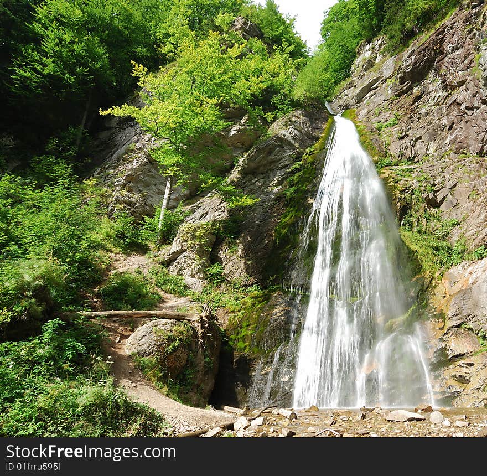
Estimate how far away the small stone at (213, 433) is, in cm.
427.3
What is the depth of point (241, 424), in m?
4.75
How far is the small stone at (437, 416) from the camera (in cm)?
466.4
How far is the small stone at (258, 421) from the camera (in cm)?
487.9
